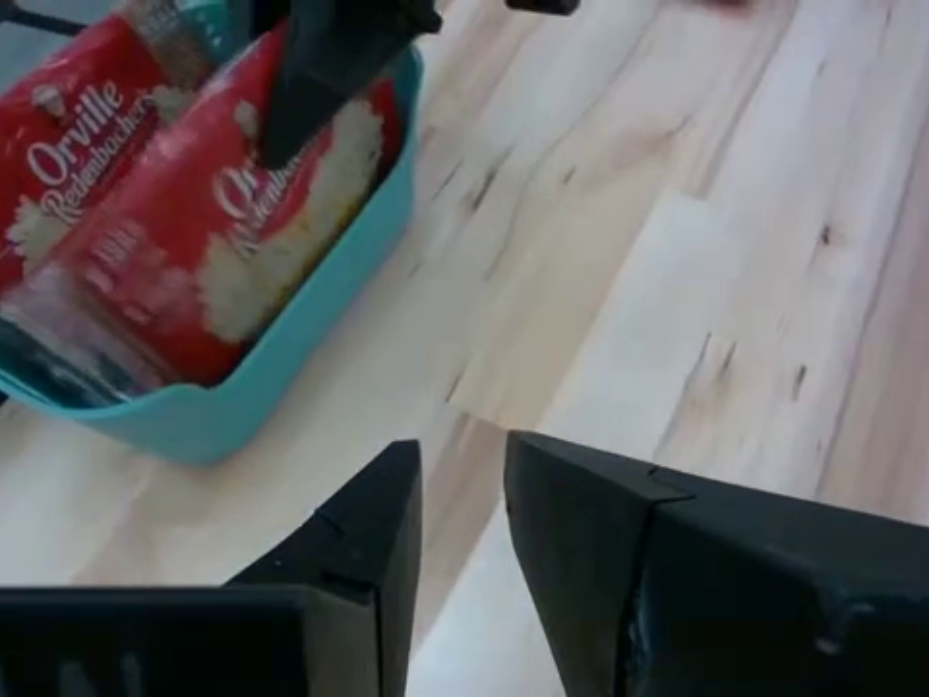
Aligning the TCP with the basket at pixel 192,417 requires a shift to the left.
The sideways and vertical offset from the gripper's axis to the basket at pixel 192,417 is 8.2 cm left and 3.8 cm down.
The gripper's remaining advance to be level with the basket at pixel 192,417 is 9.9 cm.
